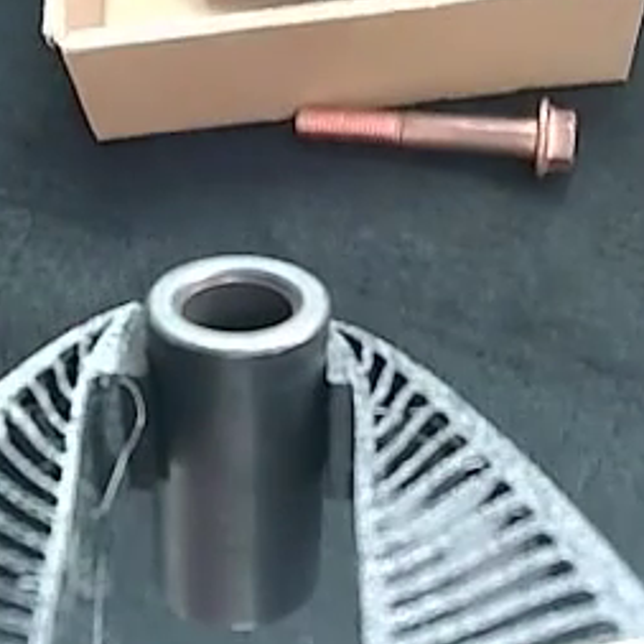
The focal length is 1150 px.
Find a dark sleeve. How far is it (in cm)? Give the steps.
Pixel: (240, 454)
Endpoints: (239, 255), (239, 630)
Size in the image = 630 - 255 = 375 px
Physical size ≈ 4.1 cm
Distance = focal length · physical size / size in the image = 1150 · 4.1 / 375 = 12.6 cm
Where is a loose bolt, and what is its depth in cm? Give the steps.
Pixel: (439, 128)
Endpoints: (311, 137), (576, 137)
Size in the image = 576 - 311 = 265 px
Physical size ≈ 7.1 cm
Distance = focal length · physical size / size in the image = 1150 · 7.1 / 265 = 30.8 cm
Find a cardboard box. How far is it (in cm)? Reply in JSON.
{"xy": [350, 47], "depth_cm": 30.4}
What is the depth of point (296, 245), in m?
0.307
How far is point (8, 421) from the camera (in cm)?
10.9
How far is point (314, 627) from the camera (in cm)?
25.0
